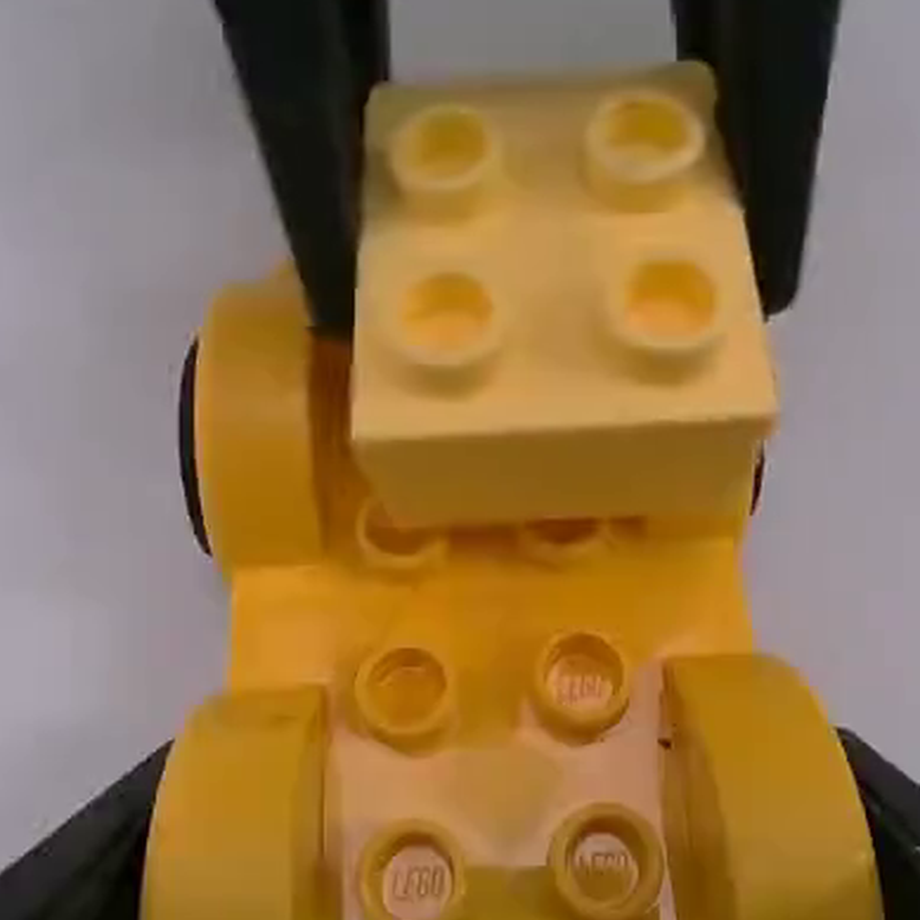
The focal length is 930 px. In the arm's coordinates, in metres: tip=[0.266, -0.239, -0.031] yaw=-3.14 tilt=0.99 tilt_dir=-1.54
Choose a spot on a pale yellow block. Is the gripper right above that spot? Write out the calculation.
Pale yellow block: pixel (561, 391)
Spot straight below the gripper: (512, 783)
Error right in the image ≈ 0.005 m
Error up in the image ≈ 0.021 m
Image right, in the arm's axes = (cos(yaw), sin(yaw)) = (cos(-3.14), sin(-3.14)) = (-1.000, -0.002)
Image up, in the arm's axes = (-sin(yaw), cos(yaw)) = (0.002, -1.000)
Move = error right * image right + error up * image up = 0.005 * (-1.000, -0.002) + 0.021 * (0.002, -1.000) = (-0.005, -0.021) m
New position = tip + move = (0.266, -0.239) + (-0.005, -0.021) = (0.261, -0.260) m
Distance to move = sqrt((-0.005)^2 + (-0.021)^2) = 0.022 m
Lined up (within 0.02 m)? 0.022 >= 0.02, so no
